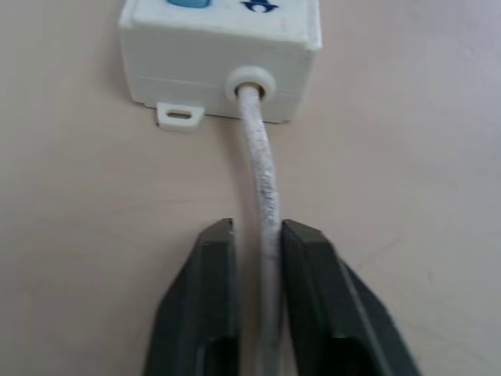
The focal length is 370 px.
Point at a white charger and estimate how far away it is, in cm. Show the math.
Position in the image: (199, 39)
Edge pixels: (122, 56), (315, 56)
Apparent span = 315 − 122 = 193 px
Actual span ≈ 5.6 cm
Distance = focal length × actual span ÷ apparent span = 370 × 5.6 ÷ 193 = 10.7 cm
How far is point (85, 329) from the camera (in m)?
0.091
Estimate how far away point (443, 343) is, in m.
0.096
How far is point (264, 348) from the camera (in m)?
0.083
